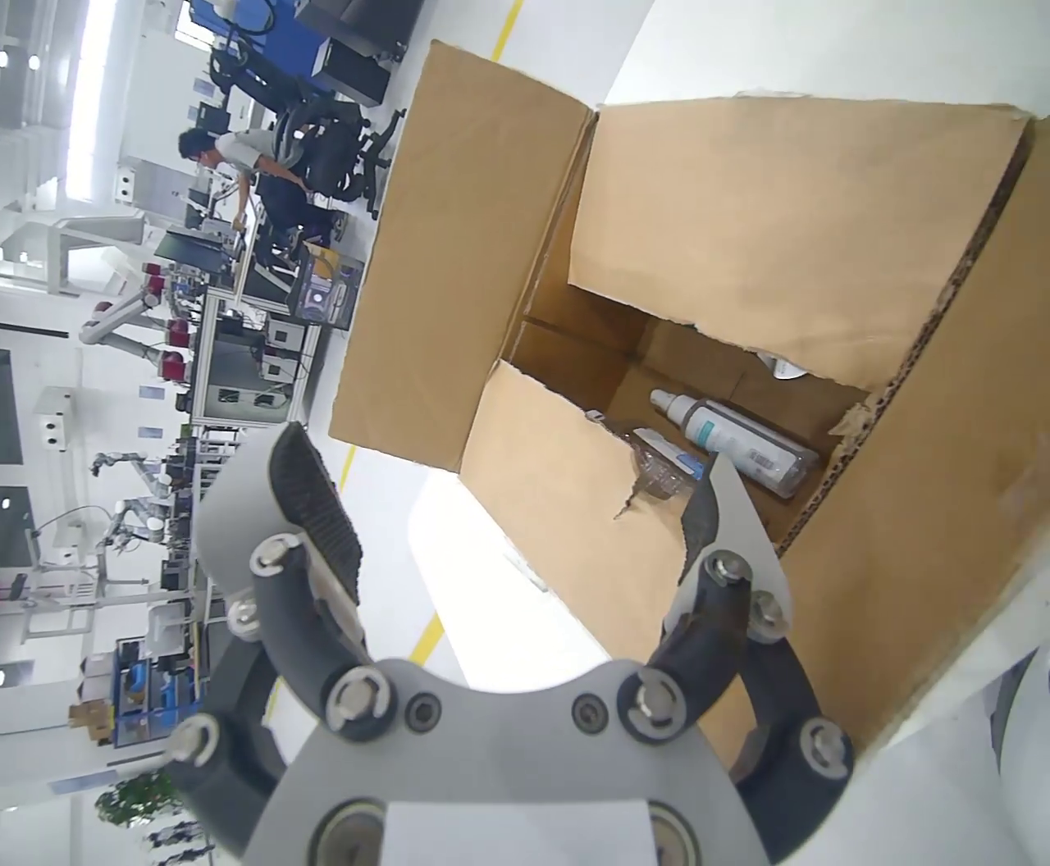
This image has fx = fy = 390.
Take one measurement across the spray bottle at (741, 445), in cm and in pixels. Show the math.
Actual size: about 14.4 cm
Edges: (650, 398), (803, 477)
Apparent size = sqrt((803 - 650)^2 + (477 - 398)^2) = 172 px
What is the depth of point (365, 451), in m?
2.521
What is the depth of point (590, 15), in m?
1.318
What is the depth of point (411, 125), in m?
0.259
